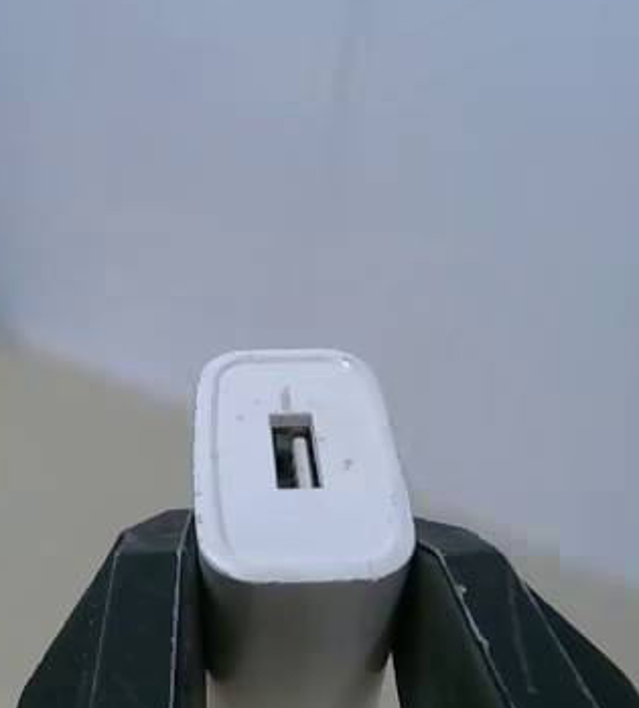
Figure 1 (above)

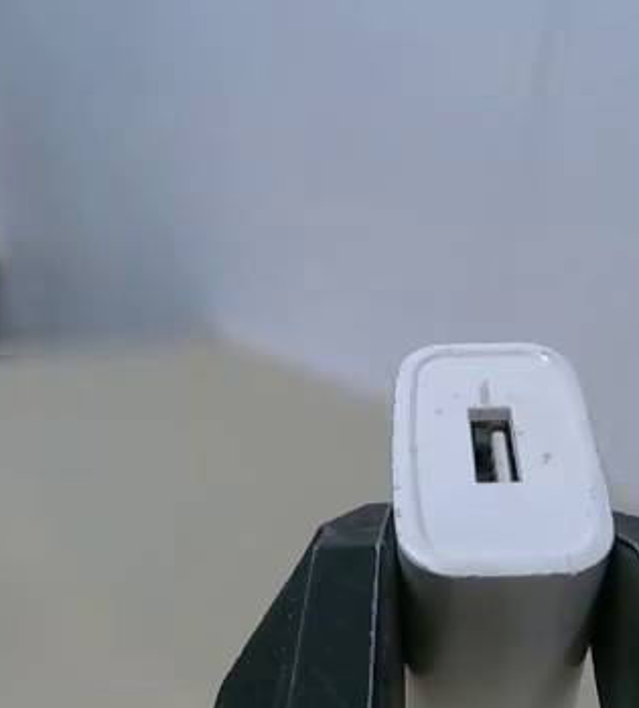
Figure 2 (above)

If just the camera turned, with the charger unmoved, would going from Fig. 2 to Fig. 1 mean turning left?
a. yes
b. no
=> b
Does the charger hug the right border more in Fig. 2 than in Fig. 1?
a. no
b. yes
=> b
